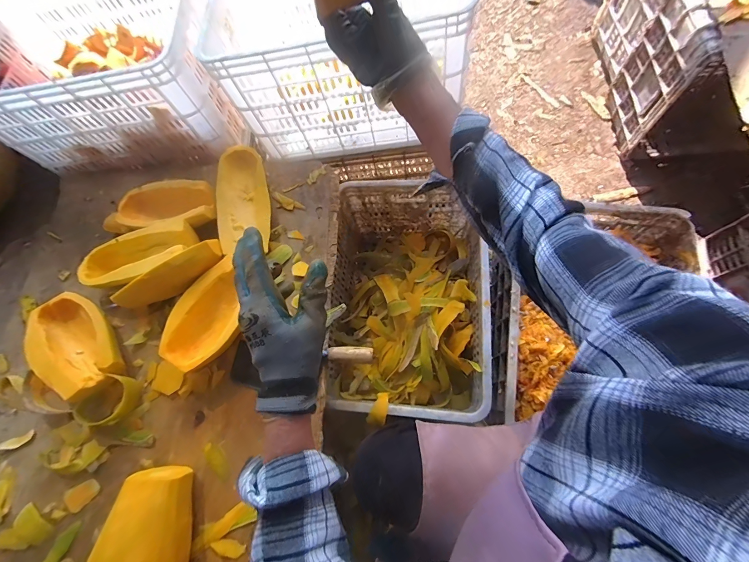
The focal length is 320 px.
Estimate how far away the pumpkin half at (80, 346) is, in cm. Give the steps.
Endpoints: (43, 303), (93, 387)
Real span ~ 18.7 cm
Apparent span = sqrt((93 - 43)**2 + (387 - 303)**2) = 98 px
Depth = focal length * real span / apparent span = 320 * 18.7 / 98 = 61.1 cm
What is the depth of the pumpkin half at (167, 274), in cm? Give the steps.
Endpoints: (118, 305), (220, 245)
Real span ~ 22.5 cm
Apparent span = sqrt((220 - 118)**2 + (305 - 245)**2) = 118 px
Depth = focal length * real span / apparent span = 320 * 22.5 / 118 = 61.0 cm
